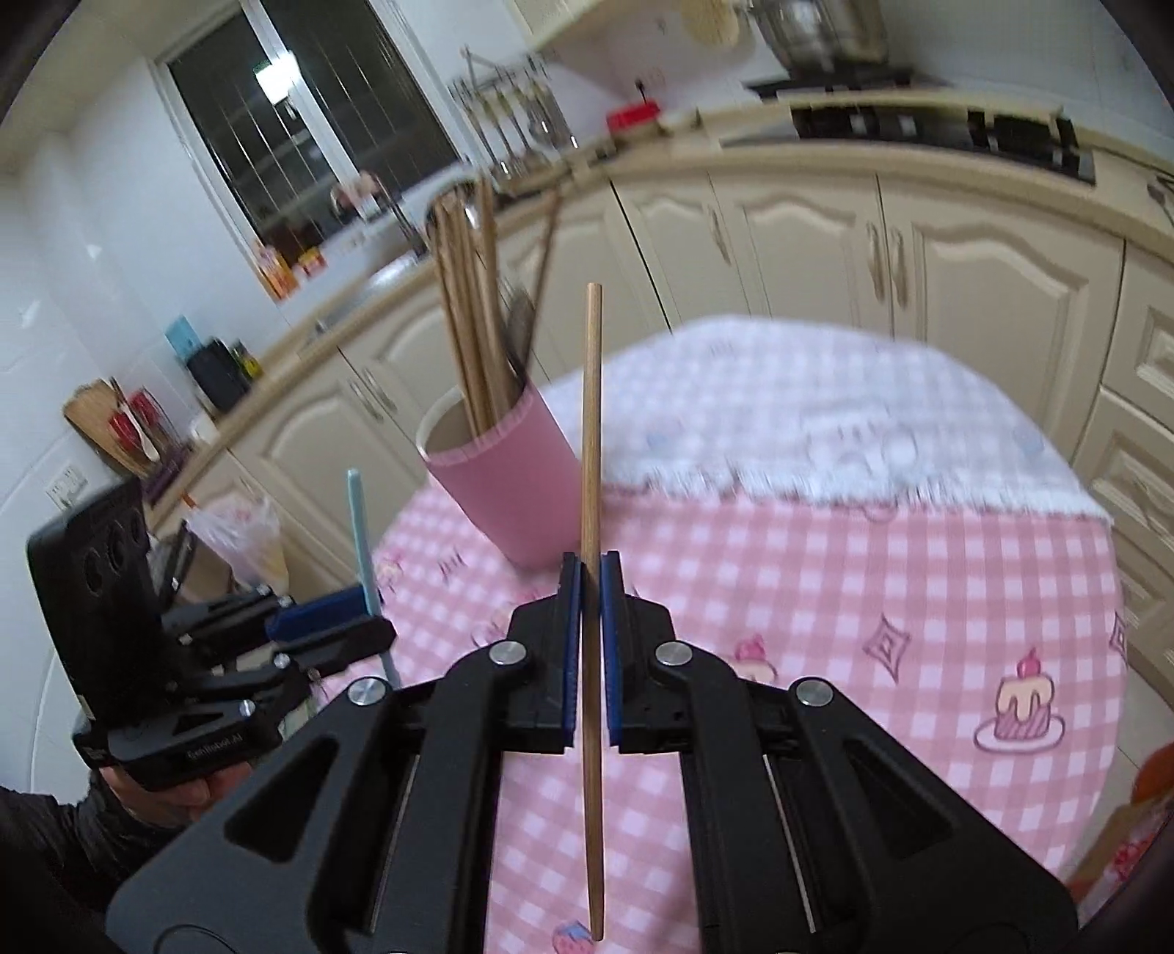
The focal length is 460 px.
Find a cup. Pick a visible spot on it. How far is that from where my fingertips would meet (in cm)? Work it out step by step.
Where the fingertips would meet: pixel (594, 577), depth ≈ 12.9 cm
Cup: pixel (515, 478), depth ≈ 25.2 cm
Ahead = object depth - fingertip depth = 25.2 - 12.9 = 12.3 cm
Right of the fingertips ≈ -4.3 cm
Down from the fingertips ≈ -2.1 cm
Straight-line distance = √(ahead² + right² + down²) = √(12.3² + (-4.3)² + (-2.1)²) = 13.2 cm
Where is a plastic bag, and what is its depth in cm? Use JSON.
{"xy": [238, 525], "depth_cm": 91.8}
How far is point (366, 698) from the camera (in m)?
0.064
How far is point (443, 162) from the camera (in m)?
1.425
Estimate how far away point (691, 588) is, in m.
0.246
